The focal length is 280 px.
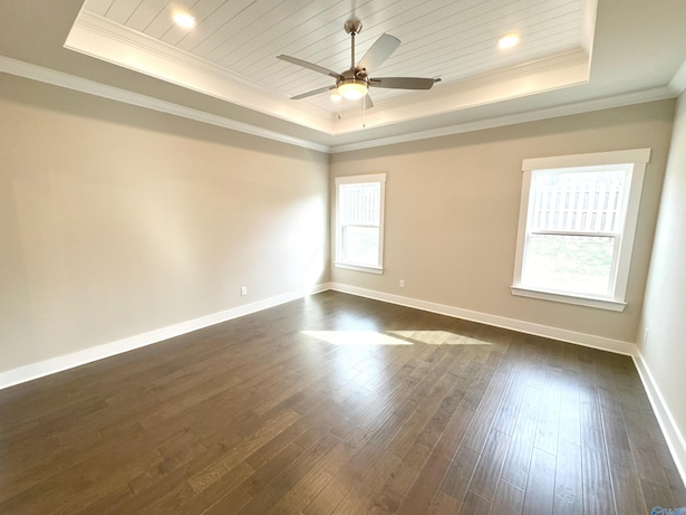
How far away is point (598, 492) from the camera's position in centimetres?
157

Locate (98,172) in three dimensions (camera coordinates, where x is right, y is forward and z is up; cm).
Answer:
(-240, 276, 83)

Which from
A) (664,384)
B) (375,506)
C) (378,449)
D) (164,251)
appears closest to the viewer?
(375,506)

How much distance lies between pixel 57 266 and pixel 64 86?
63.5 inches

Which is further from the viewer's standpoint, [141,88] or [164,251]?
[164,251]

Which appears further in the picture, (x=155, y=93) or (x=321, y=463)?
(x=155, y=93)

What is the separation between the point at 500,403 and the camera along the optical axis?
2.29 metres

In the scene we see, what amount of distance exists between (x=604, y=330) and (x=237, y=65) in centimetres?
483

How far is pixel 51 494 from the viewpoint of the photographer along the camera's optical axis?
4.91ft

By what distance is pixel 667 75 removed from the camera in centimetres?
241

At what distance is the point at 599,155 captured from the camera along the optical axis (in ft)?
9.89

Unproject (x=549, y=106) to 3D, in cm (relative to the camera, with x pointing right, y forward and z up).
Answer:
(229, 317, 167)

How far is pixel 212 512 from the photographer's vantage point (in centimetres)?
142

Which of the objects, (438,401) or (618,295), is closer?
(438,401)

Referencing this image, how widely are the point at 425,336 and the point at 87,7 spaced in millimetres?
4257

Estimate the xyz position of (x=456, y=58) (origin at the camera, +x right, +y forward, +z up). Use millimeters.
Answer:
(1097, 2742, 1917)

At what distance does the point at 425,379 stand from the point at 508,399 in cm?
65

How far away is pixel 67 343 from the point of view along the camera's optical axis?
2701 millimetres

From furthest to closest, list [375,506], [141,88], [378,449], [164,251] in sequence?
[164,251], [141,88], [378,449], [375,506]

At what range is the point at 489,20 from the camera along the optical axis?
217 cm

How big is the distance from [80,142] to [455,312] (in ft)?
15.6

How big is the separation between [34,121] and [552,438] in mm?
4704

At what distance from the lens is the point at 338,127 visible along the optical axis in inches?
170
